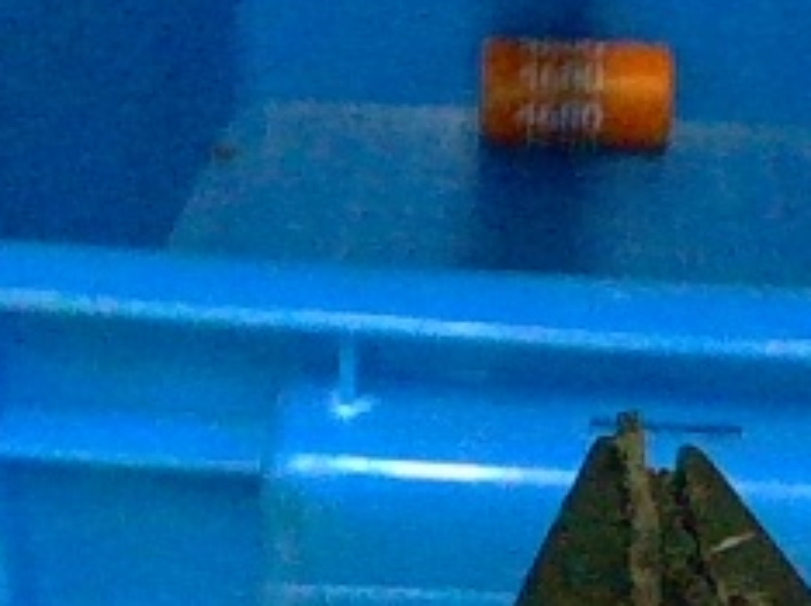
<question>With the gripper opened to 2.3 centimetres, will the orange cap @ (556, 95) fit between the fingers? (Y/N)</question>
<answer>N</answer>
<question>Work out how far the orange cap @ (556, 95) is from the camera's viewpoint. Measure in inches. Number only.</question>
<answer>22.2</answer>
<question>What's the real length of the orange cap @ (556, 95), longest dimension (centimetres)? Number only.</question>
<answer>7.6</answer>
